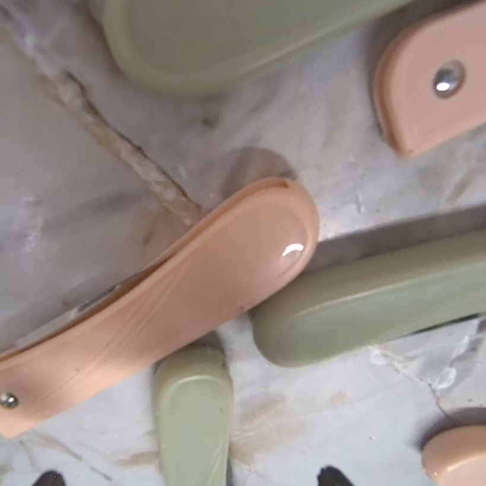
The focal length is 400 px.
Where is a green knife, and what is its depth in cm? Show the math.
Pixel: (367, 301)
Edge pixels: (462, 234), (481, 312)
Size in the image = √((481 - 462)² + (312 - 234)²) = 80 px
True size ≈ 2.0 cm
Distance = focal length × true size / size in the image = 400 × 2.0 / 80 = 10.0 cm
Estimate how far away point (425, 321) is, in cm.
9.8
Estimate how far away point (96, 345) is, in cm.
9.6
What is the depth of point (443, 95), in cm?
7.4
